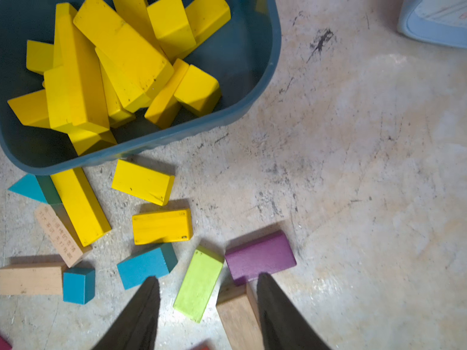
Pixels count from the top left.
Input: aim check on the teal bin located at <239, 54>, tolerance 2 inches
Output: no
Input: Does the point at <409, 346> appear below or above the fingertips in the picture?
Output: below
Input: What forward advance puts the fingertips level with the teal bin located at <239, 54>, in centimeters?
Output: 16.9
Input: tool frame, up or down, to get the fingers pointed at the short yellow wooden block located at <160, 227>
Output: down
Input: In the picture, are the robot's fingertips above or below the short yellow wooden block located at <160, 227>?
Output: below
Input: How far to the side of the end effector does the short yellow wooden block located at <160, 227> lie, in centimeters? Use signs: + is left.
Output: 4.6
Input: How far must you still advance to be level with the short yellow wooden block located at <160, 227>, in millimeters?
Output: 97
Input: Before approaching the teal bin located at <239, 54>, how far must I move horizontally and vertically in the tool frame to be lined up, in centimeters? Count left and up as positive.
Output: (-3.1, 10.0)
